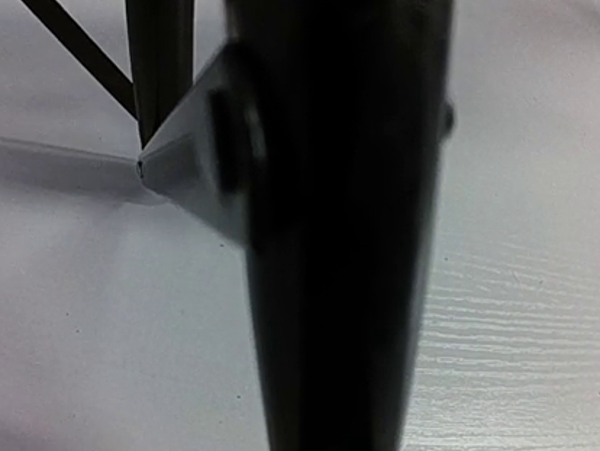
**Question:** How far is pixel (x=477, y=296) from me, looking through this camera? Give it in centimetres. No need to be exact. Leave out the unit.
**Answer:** 19

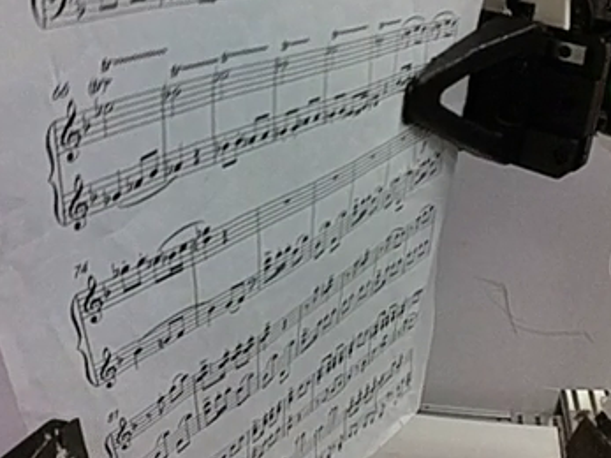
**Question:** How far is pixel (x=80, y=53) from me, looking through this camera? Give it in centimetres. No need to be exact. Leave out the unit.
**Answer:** 11

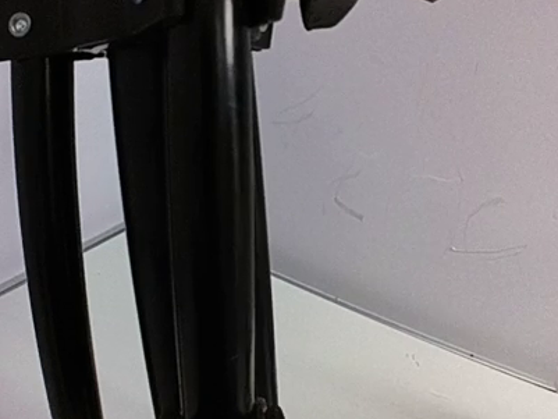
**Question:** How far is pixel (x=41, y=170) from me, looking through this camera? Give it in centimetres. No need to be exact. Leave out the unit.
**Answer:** 8

